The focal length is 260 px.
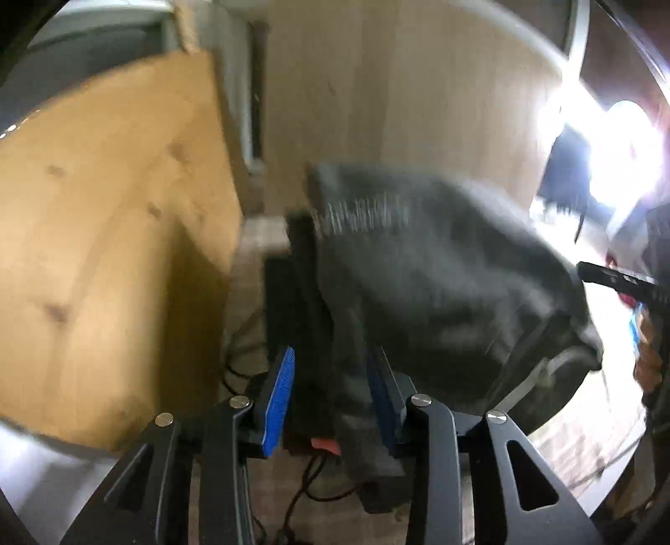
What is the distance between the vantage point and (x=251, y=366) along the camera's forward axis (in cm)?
22.9

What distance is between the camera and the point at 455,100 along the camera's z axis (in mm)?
275

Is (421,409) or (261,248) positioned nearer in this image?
(421,409)

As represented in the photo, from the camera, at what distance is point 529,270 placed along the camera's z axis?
153 mm

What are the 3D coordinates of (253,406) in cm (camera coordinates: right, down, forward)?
(-2.5, 3.9, 7.2)

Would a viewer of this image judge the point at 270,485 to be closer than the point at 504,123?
Yes

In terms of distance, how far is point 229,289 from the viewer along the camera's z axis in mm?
279

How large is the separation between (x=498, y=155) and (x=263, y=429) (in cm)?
49.6

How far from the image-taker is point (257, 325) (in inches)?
10.02

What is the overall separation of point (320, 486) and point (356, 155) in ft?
1.301

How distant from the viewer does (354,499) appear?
172 millimetres

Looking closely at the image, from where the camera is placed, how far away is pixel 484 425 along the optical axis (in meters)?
0.059

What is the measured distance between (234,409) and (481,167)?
47.8 cm

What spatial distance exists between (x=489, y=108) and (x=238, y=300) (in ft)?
1.499

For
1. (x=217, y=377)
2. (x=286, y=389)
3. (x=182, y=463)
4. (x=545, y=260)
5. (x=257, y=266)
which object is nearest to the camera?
(x=182, y=463)

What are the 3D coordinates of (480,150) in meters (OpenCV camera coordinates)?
(0.249, -0.221, 0.337)

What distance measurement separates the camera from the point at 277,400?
7.9 cm

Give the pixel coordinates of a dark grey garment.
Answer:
(440, 285)
